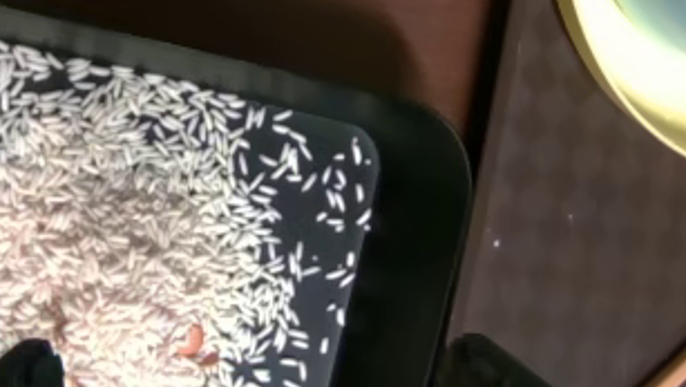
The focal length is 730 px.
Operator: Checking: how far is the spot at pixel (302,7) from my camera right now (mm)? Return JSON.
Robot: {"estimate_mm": 229}
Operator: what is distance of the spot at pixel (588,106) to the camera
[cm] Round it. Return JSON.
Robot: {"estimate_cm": 27}
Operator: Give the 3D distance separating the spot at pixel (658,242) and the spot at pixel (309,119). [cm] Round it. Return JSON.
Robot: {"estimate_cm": 15}
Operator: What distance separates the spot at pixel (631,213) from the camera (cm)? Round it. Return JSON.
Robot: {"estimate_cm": 29}
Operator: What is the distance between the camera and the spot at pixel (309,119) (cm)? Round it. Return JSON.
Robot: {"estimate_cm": 23}
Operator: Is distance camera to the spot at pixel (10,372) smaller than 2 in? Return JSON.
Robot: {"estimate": false}
